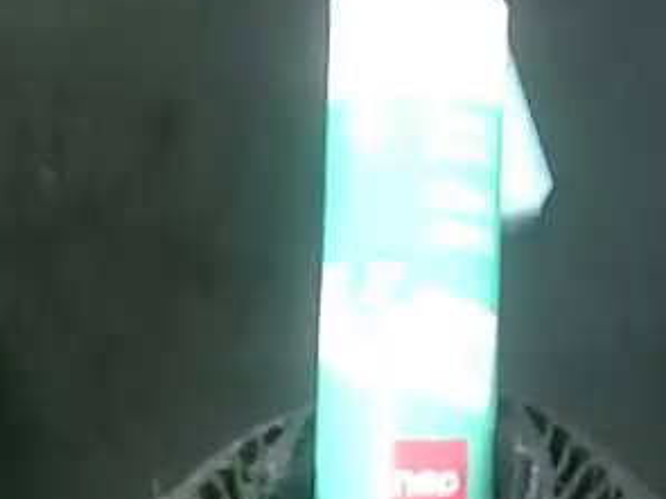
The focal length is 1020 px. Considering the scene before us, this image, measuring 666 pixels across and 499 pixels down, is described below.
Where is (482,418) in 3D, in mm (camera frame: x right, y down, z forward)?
(19, 22, 129)

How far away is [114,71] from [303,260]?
3.15 inches

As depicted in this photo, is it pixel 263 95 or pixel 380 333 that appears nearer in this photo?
pixel 380 333

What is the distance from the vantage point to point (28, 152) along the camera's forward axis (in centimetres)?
30.8

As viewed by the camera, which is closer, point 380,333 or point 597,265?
point 380,333

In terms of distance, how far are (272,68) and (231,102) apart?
17 millimetres

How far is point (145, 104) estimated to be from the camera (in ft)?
1.034

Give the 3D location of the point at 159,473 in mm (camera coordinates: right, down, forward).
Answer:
(-46, 60, 281)

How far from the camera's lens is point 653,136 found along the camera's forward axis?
1.057 feet

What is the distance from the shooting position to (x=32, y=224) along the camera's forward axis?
0.301m

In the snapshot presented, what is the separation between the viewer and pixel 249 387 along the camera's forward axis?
0.289 metres

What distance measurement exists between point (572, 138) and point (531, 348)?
0.071 meters

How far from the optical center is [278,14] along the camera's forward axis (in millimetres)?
328

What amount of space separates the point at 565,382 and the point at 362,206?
181 mm

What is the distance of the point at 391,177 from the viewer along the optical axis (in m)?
0.130

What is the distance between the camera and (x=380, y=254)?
5.10 inches

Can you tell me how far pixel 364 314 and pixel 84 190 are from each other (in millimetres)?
192

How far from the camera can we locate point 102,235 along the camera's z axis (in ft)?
0.989

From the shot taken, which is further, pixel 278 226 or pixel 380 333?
pixel 278 226

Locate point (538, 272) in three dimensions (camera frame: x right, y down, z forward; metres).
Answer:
(0.062, 0.007, 0.305)

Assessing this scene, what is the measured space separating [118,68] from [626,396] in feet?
0.587
